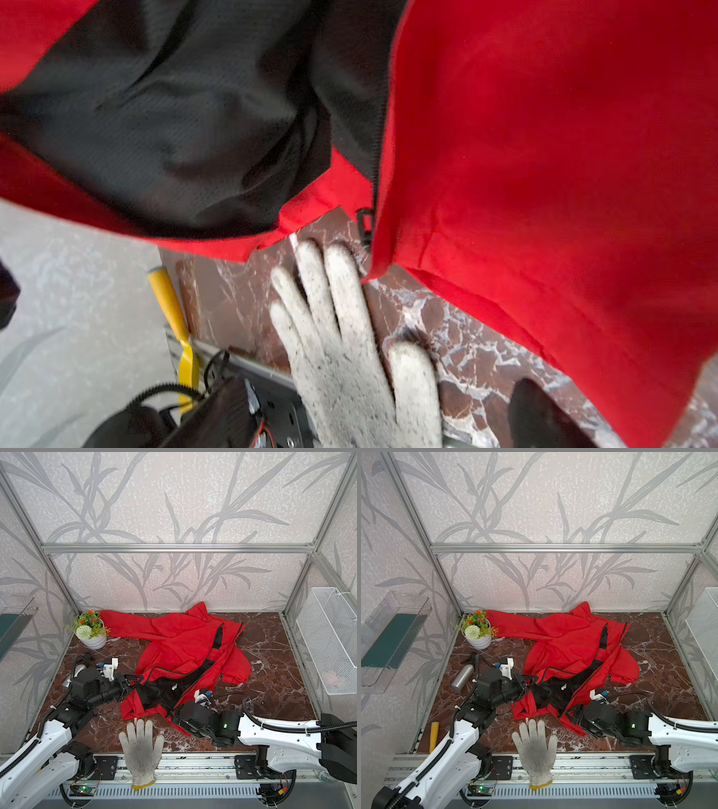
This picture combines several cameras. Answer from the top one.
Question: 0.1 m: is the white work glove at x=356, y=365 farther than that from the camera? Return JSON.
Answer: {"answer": true}

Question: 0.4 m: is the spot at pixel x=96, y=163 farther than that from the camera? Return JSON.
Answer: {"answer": false}

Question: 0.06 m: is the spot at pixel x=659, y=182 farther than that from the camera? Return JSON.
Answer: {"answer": true}

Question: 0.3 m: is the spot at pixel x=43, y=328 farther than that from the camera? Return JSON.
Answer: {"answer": true}

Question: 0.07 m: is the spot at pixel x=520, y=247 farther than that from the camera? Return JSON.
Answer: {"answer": true}

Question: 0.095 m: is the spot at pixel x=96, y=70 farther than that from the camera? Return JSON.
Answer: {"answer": true}

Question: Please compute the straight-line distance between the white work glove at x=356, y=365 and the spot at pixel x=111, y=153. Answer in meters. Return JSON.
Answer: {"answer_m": 0.185}

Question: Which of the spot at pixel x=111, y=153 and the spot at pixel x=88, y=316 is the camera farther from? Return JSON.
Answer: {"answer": "spot at pixel x=88, y=316"}

